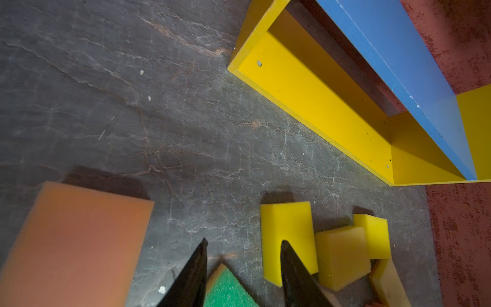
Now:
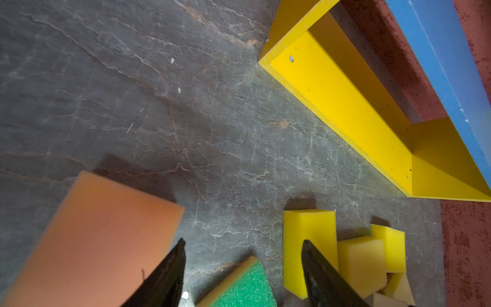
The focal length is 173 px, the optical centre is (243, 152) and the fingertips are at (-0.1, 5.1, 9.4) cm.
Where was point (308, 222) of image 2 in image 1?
[282, 213]
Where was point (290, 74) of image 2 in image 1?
[258, 77]
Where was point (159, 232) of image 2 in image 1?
[132, 229]
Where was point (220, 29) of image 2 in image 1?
[187, 42]
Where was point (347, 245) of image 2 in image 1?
[326, 235]
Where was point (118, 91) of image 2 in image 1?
[89, 102]
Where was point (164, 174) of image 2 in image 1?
[137, 176]
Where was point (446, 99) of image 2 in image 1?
[395, 88]
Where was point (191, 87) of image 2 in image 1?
[161, 95]
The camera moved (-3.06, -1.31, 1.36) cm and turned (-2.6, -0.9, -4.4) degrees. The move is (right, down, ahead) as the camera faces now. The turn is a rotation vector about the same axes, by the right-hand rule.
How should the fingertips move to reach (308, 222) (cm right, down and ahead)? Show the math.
In image 1: (282, 213)
Lens distortion: small
With the camera's turn undone = (282, 213) rotated by (2.6, 0.9, 4.4) degrees = (280, 207)
Shift in x = 280 - 308 = -28 px
Pixels from centre = 280 - 243 = 37 px
Depth = (focal length * move right - pixels from centre * move ahead) / shift = (173 * (-3.06) - 37 * 1.36) / (-28) = (-529.38 - 50.32) / (-28) = -579.7 / (-28) = 20.7 cm
Right of the camera ≈ 7.8 cm
Down from the camera ≈ 7.8 cm
From the fingertips = (right, down, depth) - fingertips = (7.8, 7.8, 20.7) - (-0.1, 5.1, 9.4) = (7.9, 2.7, 11.3) cm
Between the fingers? no
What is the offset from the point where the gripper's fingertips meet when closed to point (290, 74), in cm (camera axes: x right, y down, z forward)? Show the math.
In image 1: (258, 77)
Lens distortion: small
With the camera's turn undone = (258, 77) rotated by (2.6, 0.9, 4.4) degrees = (267, 69)
Shift in x = 267 - 290 = -23 px
Pixels from centre = 267 - 243 = 24 px
Depth = (focal length * move right - pixels from centre * move ahead) / shift = (173 * (-3.06) - 24 * 1.36) / (-23) = (-529.38 - 32.64) / (-23) = -562.02 / (-23) = 24.4 cm
Right of the camera ≈ 6.6 cm
Down from the camera ≈ -10.3 cm
From the fingertips = (right, down, depth) - fingertips = (6.6, -10.3, 24.4) - (-0.1, 5.1, 9.4) = (6.7, -15.4, 15.0) cm
Between the fingers? no
